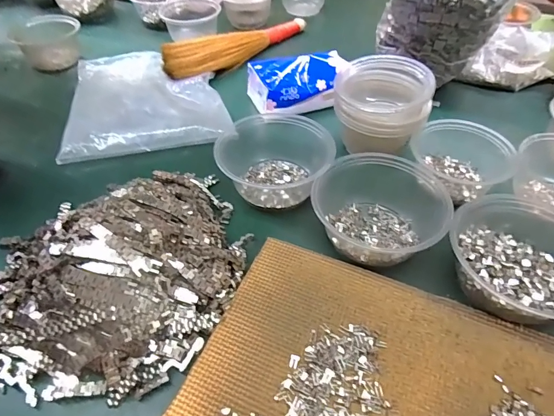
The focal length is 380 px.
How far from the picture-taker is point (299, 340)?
0.34 metres

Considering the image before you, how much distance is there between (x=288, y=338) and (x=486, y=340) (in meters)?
0.18

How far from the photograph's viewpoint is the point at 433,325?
34.8 cm

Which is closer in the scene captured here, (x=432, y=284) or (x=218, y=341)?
(x=218, y=341)

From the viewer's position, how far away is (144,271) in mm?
331

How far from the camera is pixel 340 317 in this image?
0.35 meters

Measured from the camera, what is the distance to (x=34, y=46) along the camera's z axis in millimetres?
650

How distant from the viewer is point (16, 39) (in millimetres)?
632

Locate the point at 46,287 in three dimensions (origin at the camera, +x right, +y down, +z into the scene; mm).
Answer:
(-200, 68, 331)

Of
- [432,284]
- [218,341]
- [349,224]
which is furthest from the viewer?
[349,224]

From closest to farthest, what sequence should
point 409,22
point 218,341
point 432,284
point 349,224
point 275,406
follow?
point 275,406 < point 218,341 < point 432,284 < point 349,224 < point 409,22

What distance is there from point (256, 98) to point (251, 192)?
0.662 ft

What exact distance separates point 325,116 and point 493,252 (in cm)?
30.3

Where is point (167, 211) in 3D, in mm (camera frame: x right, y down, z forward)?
(-108, 3, 378)

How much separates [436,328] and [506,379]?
64mm

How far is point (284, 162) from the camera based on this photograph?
506mm

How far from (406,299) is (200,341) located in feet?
0.64

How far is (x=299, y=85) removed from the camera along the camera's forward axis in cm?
55.1

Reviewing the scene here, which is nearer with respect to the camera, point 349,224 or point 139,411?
point 139,411

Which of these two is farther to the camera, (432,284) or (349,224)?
(349,224)

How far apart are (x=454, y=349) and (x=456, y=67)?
44.4 cm

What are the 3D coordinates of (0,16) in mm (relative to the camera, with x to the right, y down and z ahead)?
(-605, -419, 834)

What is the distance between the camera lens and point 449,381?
313mm
